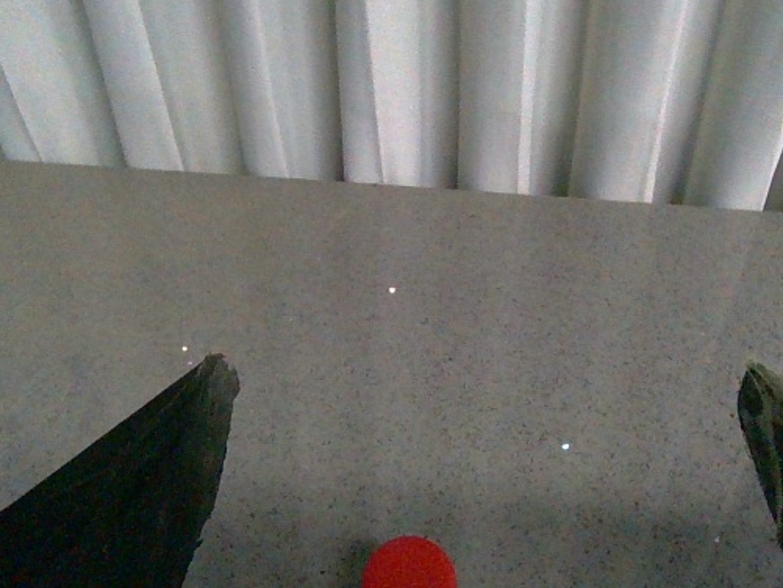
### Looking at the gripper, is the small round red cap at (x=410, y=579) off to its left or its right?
Left, judging by the image.

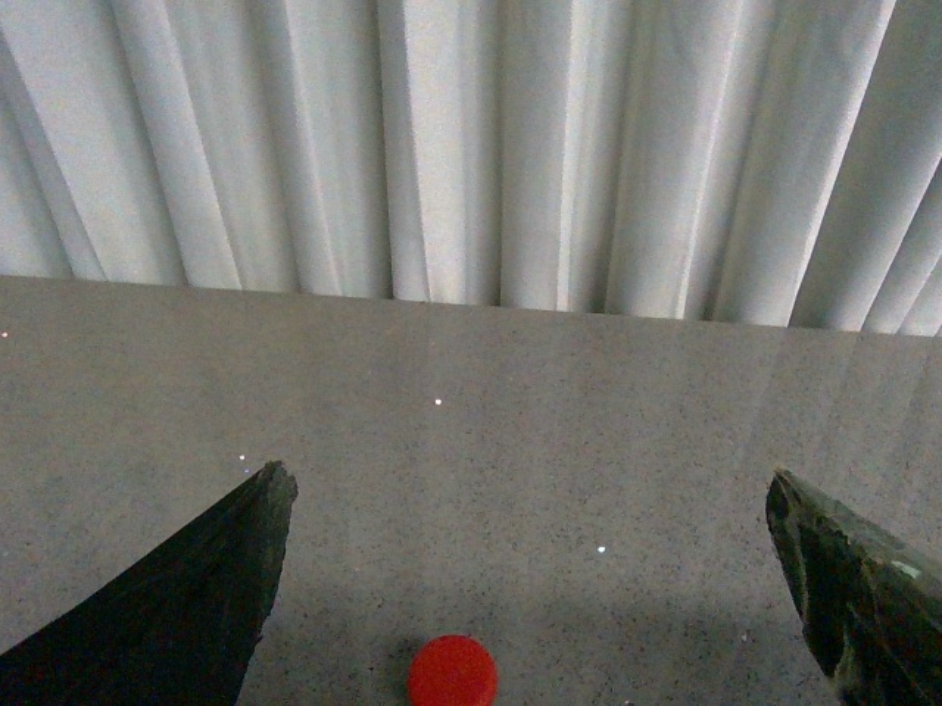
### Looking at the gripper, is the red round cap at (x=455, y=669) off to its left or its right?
Left, judging by the image.

